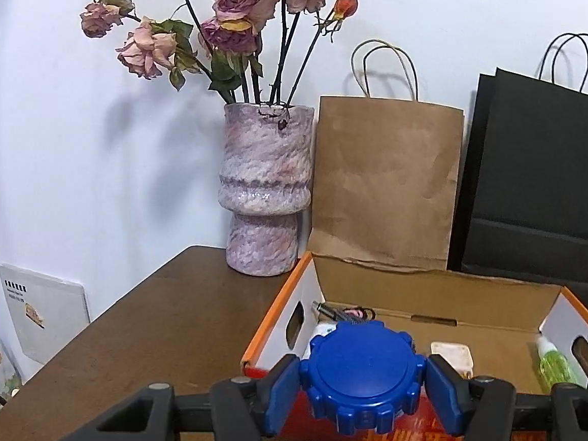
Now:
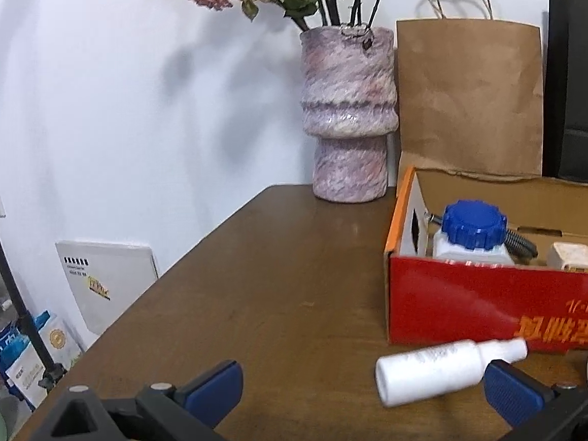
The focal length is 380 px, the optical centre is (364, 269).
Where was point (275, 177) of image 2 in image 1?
[197, 237]
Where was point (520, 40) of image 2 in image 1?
[440, 123]
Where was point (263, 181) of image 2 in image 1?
[185, 240]
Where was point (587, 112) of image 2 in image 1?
[497, 201]
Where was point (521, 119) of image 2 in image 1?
[431, 204]
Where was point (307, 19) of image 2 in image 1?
[233, 90]
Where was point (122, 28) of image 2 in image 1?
[75, 65]
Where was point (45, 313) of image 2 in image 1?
out of view
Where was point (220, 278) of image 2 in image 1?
[125, 347]
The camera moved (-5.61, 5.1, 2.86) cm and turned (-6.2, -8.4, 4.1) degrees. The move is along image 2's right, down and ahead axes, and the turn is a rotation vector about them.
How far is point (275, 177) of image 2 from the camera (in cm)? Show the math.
In image 1: (197, 237)
Lens distortion: too large to triangulate
Depth ≈ 64.4 cm
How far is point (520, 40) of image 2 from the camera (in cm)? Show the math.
In image 1: (440, 123)
Lens distortion: too large to triangulate
Depth ≈ 41.6 cm
